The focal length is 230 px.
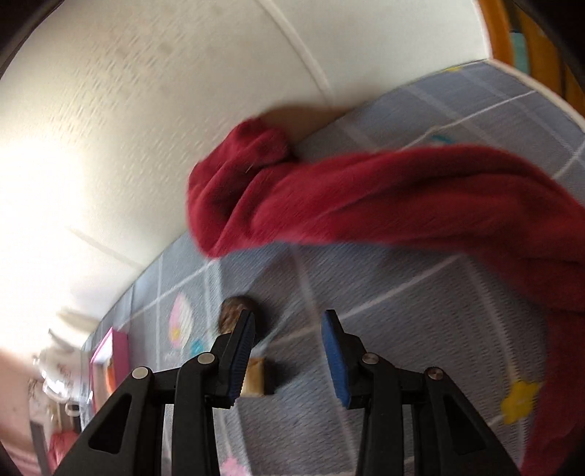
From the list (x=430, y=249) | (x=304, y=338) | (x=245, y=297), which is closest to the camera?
(x=430, y=249)

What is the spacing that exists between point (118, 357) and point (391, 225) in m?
0.391

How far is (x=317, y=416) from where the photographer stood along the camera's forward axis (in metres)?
0.115

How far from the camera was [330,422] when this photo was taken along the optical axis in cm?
10.9

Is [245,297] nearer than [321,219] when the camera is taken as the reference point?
No

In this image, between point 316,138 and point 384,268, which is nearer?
point 384,268

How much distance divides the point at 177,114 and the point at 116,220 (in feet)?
0.588

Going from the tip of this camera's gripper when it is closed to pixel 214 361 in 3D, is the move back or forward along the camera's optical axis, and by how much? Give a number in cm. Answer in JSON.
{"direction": "back", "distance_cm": 5.5}

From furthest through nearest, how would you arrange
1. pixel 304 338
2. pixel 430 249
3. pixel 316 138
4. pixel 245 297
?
pixel 316 138
pixel 245 297
pixel 304 338
pixel 430 249

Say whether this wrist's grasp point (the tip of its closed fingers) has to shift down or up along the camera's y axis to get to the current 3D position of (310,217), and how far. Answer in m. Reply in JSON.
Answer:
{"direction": "up", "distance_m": 0.059}

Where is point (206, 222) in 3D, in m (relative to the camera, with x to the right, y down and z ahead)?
(-0.068, -0.028, 0.180)

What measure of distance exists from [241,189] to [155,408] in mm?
162

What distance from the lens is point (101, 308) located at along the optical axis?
39.5cm

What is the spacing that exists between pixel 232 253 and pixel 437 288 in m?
0.181

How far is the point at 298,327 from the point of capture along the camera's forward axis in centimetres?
14.9

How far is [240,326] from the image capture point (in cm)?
10.0

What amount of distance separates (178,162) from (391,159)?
231mm

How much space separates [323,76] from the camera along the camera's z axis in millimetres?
190

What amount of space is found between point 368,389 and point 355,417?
58mm

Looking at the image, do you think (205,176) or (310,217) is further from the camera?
(205,176)

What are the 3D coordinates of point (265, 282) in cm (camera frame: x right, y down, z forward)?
(-1.8, 2.1, 18.1)

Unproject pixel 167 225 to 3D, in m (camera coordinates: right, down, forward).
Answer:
(-0.175, -0.044, 0.293)

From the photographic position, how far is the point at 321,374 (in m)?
0.127

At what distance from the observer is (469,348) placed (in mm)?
85

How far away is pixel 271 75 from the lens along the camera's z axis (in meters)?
0.179

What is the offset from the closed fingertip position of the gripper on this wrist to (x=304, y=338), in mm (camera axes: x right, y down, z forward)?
(10, 19, 14)

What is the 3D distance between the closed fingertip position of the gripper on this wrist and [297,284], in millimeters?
39
